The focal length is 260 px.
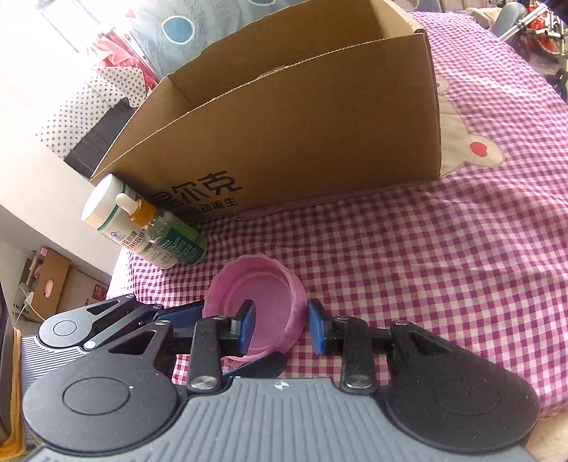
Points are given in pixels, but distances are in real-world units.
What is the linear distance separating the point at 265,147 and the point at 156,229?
0.352ft

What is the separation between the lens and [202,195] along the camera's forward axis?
0.711 feet

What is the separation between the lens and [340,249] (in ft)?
0.562

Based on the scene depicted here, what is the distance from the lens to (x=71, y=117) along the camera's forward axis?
71.6 centimetres

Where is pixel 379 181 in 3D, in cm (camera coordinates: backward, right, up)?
(-17.2, 6.7, 4.2)

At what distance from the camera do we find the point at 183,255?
215 millimetres

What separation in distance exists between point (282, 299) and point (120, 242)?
6.09 inches

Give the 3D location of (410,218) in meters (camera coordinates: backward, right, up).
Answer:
(-0.156, 0.082, 0.016)

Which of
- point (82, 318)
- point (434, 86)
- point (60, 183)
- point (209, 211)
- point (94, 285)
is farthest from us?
point (94, 285)

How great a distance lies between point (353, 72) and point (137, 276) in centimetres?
27.8

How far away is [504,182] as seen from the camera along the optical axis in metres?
0.126

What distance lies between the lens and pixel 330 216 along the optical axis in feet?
0.616

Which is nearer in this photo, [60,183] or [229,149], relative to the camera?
[229,149]

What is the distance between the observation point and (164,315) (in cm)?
15.7

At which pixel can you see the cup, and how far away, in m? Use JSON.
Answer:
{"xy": [263, 284], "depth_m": 0.157}

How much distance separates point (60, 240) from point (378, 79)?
965 millimetres

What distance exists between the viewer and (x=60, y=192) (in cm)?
66.3

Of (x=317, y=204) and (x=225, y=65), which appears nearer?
(x=317, y=204)
